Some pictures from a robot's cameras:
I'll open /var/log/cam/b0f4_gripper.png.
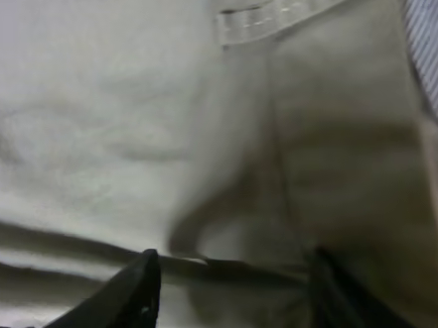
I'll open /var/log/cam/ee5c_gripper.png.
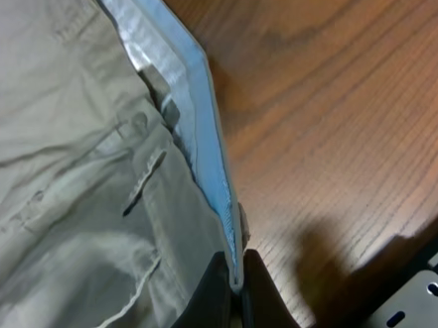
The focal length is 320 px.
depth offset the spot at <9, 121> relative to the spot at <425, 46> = 58 mm
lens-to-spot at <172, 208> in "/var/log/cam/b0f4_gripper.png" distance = 112 mm
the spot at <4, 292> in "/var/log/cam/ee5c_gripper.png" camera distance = 293 mm
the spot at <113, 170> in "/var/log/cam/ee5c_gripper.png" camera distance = 261 mm
